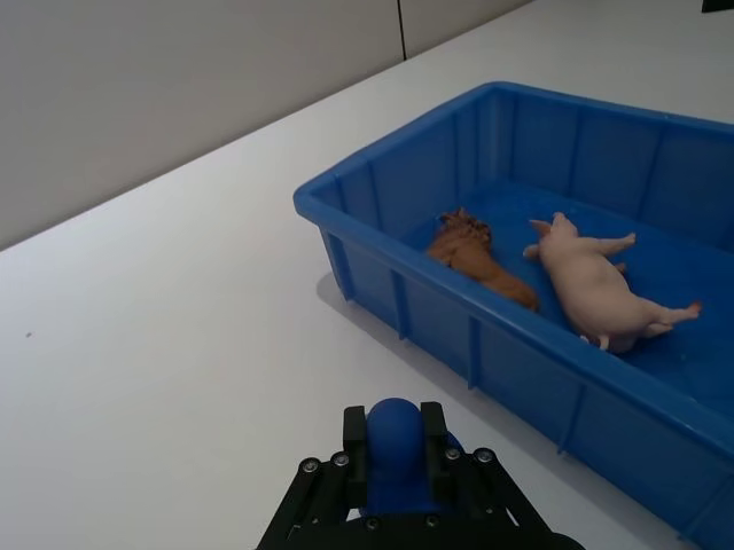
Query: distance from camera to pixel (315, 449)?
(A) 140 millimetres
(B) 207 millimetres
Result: B
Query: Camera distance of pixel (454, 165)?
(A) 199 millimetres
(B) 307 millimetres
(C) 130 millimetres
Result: B
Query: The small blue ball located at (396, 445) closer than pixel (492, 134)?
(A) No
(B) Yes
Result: B
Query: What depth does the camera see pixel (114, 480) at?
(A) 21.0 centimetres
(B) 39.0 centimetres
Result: A
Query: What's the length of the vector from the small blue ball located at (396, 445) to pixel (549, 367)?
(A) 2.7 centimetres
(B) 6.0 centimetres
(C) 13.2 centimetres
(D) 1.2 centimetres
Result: B
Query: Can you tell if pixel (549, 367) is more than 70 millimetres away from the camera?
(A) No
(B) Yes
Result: B
